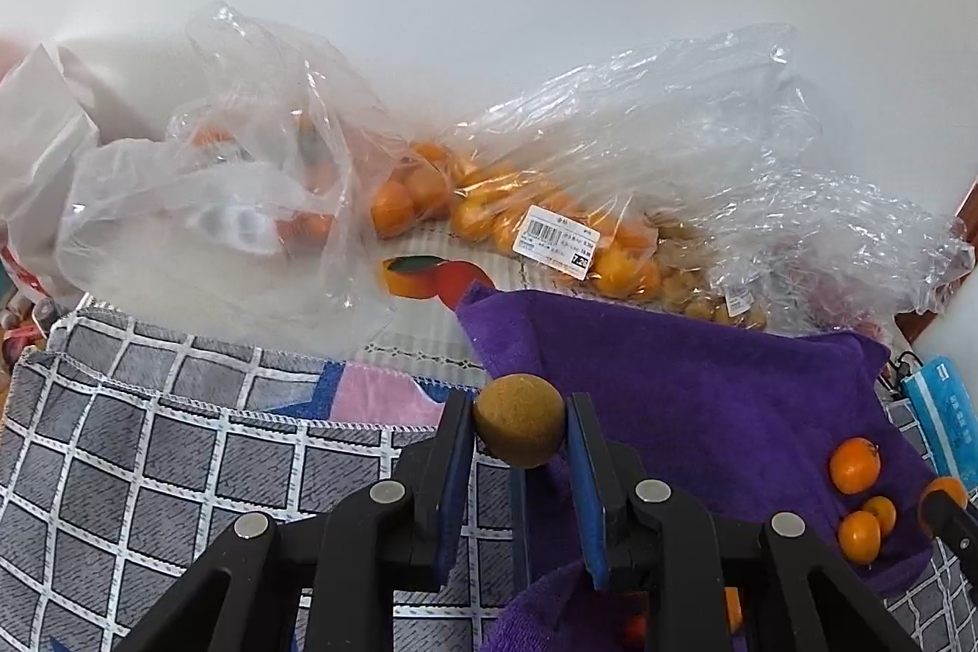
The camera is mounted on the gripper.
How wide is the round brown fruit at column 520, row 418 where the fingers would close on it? About 2.3 cm.
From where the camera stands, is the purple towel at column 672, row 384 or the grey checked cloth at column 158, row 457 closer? Closer: the grey checked cloth
